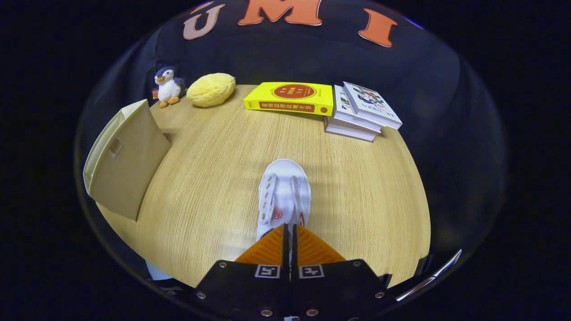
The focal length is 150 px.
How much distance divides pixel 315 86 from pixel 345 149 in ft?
0.91

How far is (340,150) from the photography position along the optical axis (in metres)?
0.36

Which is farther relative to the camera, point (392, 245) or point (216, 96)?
point (216, 96)

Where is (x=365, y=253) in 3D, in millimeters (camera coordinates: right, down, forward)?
(143, 190, 185)

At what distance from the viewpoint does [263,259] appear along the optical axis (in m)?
0.08

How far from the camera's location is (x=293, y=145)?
35.3 cm

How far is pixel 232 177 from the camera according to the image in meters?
0.28

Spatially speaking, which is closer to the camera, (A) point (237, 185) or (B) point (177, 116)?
(A) point (237, 185)

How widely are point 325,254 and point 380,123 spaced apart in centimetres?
41.0

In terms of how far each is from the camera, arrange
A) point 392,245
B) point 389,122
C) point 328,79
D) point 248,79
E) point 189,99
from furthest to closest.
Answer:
1. point 248,79
2. point 328,79
3. point 189,99
4. point 389,122
5. point 392,245

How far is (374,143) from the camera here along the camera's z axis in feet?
1.31

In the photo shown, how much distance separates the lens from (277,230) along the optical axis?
12.6 centimetres

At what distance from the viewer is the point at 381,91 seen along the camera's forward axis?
52.8 cm

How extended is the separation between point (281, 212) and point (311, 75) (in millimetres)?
655

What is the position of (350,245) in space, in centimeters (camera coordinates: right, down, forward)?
(11.3, 16.8, 19.9)

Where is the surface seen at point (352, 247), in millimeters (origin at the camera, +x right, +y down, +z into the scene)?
(116, 173, 196)

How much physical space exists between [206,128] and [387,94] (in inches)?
30.96

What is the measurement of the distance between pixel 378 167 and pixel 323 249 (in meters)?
0.33

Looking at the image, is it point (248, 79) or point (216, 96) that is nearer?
point (216, 96)

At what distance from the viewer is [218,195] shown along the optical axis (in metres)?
0.24

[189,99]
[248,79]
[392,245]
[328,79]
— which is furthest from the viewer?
[248,79]

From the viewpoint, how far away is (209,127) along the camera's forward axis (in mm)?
375

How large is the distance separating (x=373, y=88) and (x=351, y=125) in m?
0.40
